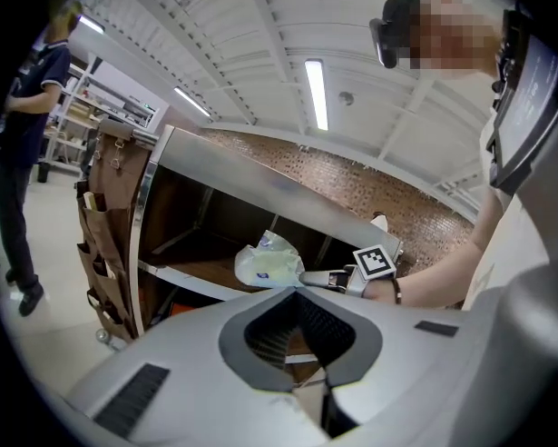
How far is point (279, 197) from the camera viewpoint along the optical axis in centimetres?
27.4

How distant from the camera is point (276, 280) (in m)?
0.284

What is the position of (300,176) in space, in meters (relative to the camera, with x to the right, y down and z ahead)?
(0.405, -0.882, 2.468)

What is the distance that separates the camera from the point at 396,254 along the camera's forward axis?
0.404 m

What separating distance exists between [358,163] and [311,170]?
924mm

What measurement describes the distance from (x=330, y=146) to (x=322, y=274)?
275.8cm

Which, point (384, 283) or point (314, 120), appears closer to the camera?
point (384, 283)

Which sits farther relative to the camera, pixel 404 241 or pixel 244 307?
pixel 404 241

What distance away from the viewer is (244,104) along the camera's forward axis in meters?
2.272

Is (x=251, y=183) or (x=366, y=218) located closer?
(x=251, y=183)

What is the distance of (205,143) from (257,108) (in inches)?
120.51

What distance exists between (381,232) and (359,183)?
2315mm

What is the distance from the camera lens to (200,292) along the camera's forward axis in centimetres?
29.9

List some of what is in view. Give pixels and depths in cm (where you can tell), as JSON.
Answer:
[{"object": "bag", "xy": [266, 262], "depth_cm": 28.9}, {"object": "brown hanging organiser", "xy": [110, 244]}]

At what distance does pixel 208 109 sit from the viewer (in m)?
2.641

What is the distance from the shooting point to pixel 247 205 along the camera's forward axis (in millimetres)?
663

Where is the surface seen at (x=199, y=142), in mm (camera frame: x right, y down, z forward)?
(-154, -153, 219)

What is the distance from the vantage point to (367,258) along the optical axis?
0.229 metres
